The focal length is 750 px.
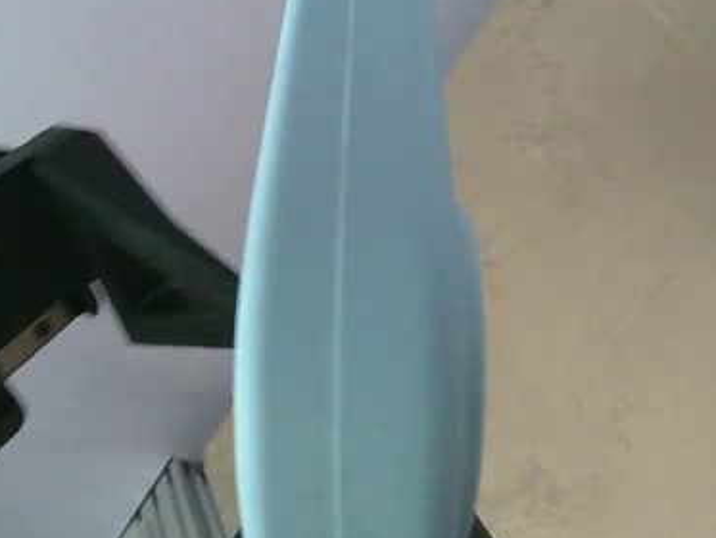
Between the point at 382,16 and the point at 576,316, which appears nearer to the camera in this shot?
the point at 382,16

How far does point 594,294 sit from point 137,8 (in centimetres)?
47.4

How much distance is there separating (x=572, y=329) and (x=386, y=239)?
0.417m

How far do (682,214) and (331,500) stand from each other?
0.425m

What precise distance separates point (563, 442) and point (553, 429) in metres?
0.011

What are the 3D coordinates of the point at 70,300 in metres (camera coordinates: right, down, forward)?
(-0.088, 0.010, 0.228)

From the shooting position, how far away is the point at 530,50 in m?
0.647

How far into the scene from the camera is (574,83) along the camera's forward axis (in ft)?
1.880

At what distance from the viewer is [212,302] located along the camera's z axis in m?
0.187

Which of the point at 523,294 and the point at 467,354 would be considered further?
the point at 523,294

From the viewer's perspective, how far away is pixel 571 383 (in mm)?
437

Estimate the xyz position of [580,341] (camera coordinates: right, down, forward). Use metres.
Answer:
(0.132, 0.043, 0.447)

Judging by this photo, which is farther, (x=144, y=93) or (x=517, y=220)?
(x=144, y=93)

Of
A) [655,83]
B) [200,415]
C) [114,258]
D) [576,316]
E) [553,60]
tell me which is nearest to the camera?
[114,258]

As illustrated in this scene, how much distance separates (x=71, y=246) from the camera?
21.7 centimetres

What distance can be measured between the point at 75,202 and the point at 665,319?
1.059 ft

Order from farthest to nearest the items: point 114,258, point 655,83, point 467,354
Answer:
point 655,83
point 114,258
point 467,354

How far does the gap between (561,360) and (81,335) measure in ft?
1.610

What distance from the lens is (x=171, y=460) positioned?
0.822 metres

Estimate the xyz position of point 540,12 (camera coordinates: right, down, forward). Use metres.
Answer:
(0.162, -0.228, 0.665)

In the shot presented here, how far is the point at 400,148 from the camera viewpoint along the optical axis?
65 millimetres

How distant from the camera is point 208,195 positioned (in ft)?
2.447

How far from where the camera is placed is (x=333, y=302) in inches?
2.24
